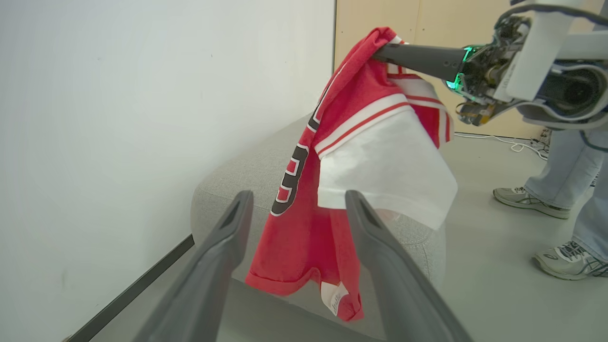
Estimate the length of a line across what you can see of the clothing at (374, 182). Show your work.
Physical size ≈ 13.5 cm
Edge pixels: (296, 146), (445, 215)
Size in the image = √((445 − 296)² + (215 − 146)²) = 164 px
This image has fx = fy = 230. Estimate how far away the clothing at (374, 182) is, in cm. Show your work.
Depth = focal length × physical size ÷ size in the image = 230 × 13.5 ÷ 164 = 18.9 cm
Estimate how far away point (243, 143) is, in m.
0.932
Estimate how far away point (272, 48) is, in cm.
98.3
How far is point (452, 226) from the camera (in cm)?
82.3
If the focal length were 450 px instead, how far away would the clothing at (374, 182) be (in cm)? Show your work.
Depth = focal length × physical size ÷ size in the image = 450 × 13.5 ÷ 164 = 37.0 cm
